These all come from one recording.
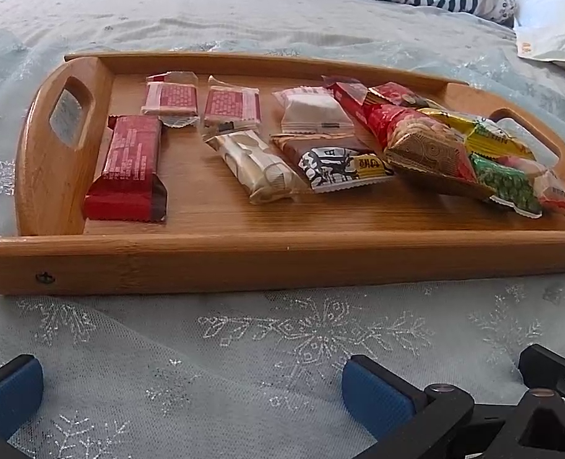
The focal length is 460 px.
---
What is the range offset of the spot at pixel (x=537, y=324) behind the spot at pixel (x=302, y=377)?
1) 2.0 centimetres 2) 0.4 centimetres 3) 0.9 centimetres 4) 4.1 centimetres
4
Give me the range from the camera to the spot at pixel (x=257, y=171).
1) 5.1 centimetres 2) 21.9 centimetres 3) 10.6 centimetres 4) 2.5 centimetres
2
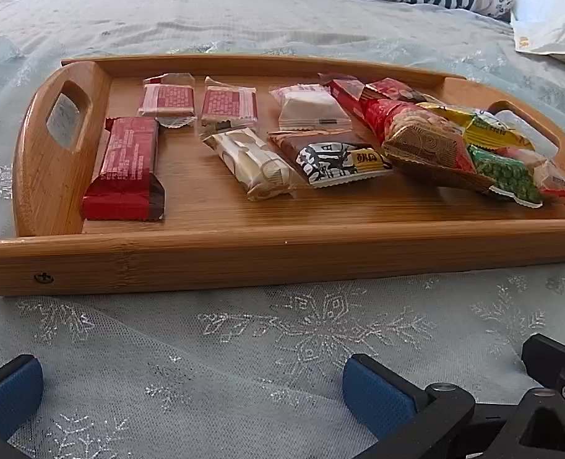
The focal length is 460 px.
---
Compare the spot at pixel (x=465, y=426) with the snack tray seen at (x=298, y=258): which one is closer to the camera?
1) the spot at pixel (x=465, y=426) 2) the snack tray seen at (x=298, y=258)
1
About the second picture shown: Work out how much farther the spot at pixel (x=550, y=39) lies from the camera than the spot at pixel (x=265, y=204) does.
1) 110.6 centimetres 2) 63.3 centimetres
2
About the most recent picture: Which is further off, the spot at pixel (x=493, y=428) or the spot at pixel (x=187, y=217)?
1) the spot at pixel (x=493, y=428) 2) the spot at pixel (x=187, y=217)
2
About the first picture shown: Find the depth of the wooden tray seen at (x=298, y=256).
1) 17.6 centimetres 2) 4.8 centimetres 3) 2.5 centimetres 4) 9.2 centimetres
1
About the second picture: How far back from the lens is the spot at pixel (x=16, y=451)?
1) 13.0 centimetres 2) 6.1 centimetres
2
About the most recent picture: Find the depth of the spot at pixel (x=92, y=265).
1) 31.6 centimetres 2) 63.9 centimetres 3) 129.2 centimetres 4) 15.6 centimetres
4
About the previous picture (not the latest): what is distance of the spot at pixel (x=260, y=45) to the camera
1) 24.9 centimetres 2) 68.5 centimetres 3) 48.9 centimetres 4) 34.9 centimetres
3
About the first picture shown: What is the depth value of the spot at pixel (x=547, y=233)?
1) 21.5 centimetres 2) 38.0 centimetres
1
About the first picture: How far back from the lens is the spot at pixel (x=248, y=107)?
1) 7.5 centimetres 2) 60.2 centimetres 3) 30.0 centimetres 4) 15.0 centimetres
3
